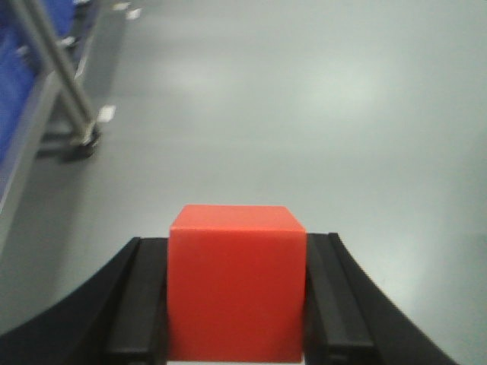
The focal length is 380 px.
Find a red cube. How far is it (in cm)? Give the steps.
Pixel: (237, 258)
Opposite edges: (167, 282), (304, 284)
Apparent size = sqrt((304 - 167)^2 + (284 - 282)^2) = 137 px
Actual size: about 3.5 cm
Depth = focal length * actual size / apparent size = 380 * 3.5 / 137 = 9.7 cm
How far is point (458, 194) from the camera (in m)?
1.236
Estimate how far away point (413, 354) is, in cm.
6.8
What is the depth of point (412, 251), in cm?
114.7
